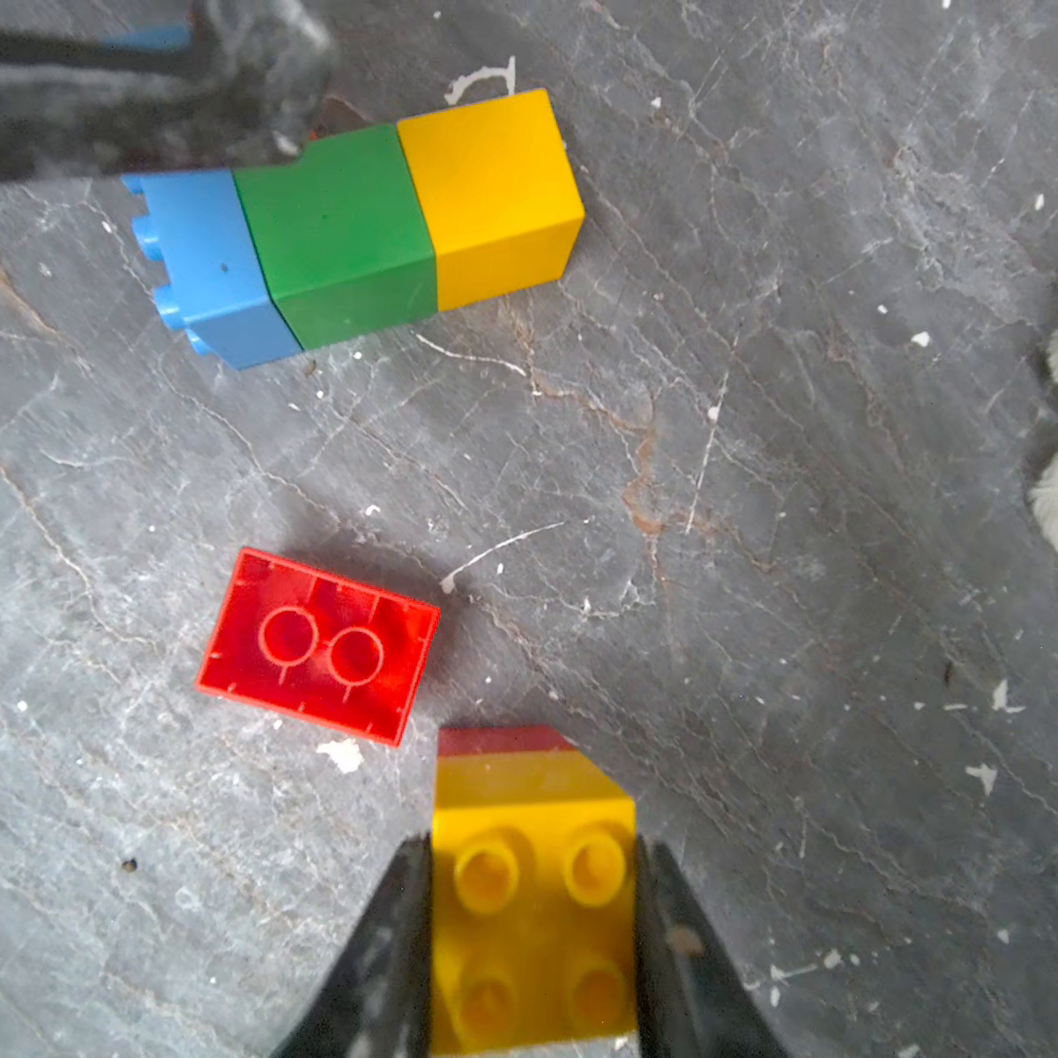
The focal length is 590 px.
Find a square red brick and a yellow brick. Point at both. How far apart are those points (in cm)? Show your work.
Square red brick: at (319, 644), depth ~ 14.0 cm
Yellow brick: at (483, 152), depth ~ 13.9 cm
Offset in the image plane ~ 11.5 cm
Depth offset = 14.0 - 13.9 = 0.1 cm
Total distance = sqrt(offset in the image plane**2 + depth offset**2) = sqrt(11.5**2 + 0.1**2) = 11.5 cm
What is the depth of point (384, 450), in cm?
16.3
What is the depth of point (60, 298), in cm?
15.2
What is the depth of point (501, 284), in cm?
16.2
